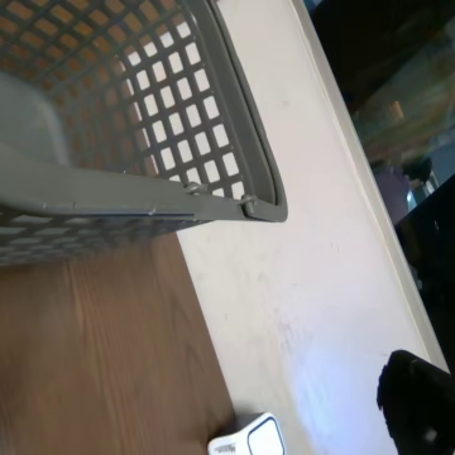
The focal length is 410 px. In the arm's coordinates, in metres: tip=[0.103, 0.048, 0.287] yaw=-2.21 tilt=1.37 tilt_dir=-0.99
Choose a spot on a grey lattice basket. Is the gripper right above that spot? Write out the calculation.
Grey lattice basket: at (12, 132)
Where the gripper would land: left of the image
Error right in the image: about 0.061 m
Error up in the image: about 0.351 m
Image right, in the arm's axes = (cos(yaw), sin(yaw)) = (cos(-2.21), sin(-2.21)) = (-0.597, -0.803)
Image up, in the arm's axes = (-sin(yaw), cos(yaw)) = (0.803, -0.597)
Move = error right * image right + error up * image up = 0.061 * (-0.597, -0.803) + 0.351 * (0.803, -0.597) = (0.245, -0.259) m
Target = tip + move = (0.103, 0.048) + (0.245, -0.259) = (0.348, -0.211) m
Length of the move = sqrt(0.245^2 + (-0.259)^2) = 0.357 m
Lined up (within 0.02 m)? 0.357 >= 0.02, so no
